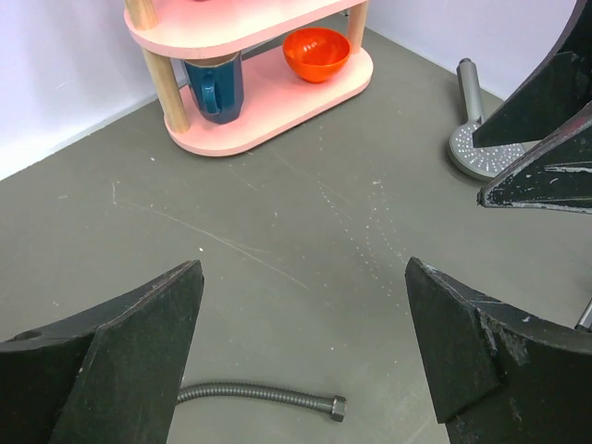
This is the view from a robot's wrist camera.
nearer the camera? the surface at column 275, row 185 or the surface at column 392, row 406
surface at column 392, row 406
distance from camera to the orange bowl at column 315, row 52, in inches?
24.5
Estimate the true distance between the surface at column 401, row 121 and the orange bowl at column 315, row 52. Give it in inches.
7.5
